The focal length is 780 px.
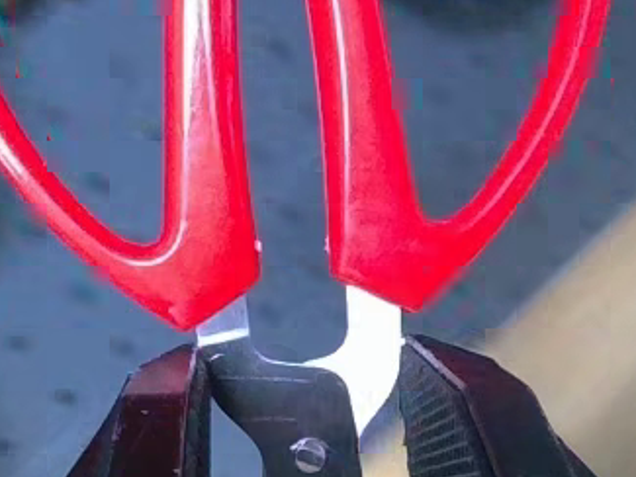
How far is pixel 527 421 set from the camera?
0.250 feet

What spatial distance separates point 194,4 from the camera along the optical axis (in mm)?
87

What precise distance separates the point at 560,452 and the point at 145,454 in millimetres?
39

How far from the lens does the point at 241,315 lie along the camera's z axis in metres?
0.094

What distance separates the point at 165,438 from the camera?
7.3 cm

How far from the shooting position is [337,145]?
89 millimetres

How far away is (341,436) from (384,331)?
0.046 feet

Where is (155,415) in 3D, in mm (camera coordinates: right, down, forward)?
(-17, 18, 76)

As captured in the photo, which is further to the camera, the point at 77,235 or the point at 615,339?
the point at 615,339

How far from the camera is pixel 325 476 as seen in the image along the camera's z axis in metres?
0.093

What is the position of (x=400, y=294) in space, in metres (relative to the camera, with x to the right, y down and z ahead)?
(0.009, 0.007, 0.093)

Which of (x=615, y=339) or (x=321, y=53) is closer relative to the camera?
(x=321, y=53)

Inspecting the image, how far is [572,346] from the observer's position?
0.326 meters

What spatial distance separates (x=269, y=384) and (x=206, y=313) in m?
0.012

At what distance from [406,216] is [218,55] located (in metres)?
0.028

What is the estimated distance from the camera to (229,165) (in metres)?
0.088

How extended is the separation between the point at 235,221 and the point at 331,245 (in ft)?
0.038

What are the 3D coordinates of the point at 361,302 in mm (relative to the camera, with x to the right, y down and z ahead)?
(5, 8, 93)

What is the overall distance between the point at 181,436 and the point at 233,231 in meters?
0.026

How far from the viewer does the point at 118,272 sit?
0.091 metres
